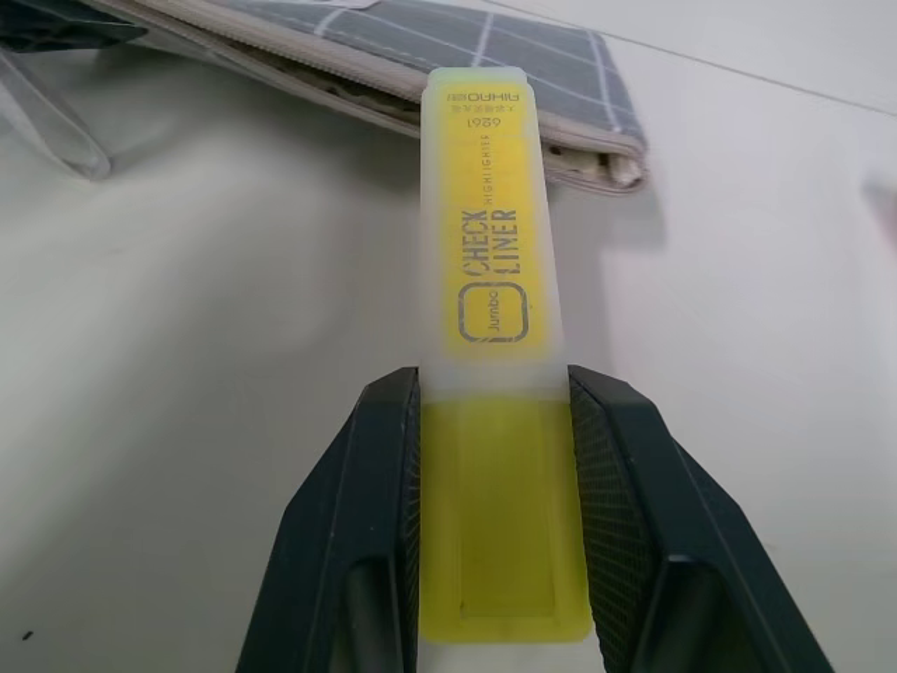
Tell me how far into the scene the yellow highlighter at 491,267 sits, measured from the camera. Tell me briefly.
Measured from the camera, the yellow highlighter at 491,267 is 0.097 m away.
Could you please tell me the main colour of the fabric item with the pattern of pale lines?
The fabric item is mainly grey.
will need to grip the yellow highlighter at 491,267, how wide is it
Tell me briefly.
The width across the yellow highlighter at 491,267 works out to 0.022 m.
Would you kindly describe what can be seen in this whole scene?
Two dark gripper fingers are on either side of a yellow highlighter labelled "Check Liner". Behind it, a grey fabric item with pale lines and a zip lies on a white surface. A strap-like loop is visible at the upper left.
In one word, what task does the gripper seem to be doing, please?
Grasping
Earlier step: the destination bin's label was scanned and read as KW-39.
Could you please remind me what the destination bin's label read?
The destination bin's label read KW-39.
